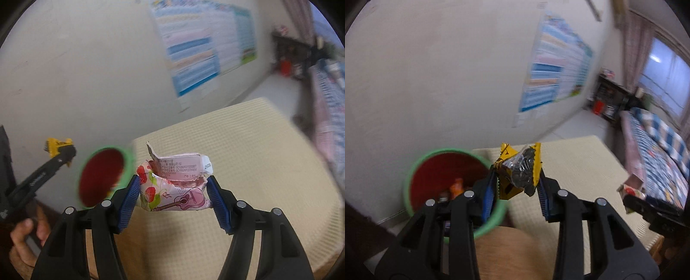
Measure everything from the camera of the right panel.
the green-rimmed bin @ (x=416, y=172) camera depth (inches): 10
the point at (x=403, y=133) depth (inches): 12
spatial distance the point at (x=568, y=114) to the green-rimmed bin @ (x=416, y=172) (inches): 65
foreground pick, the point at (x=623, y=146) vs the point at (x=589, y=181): point at (x=589, y=181)
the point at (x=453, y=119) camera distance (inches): 17
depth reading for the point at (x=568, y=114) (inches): 62
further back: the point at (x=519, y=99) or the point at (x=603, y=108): point at (x=603, y=108)
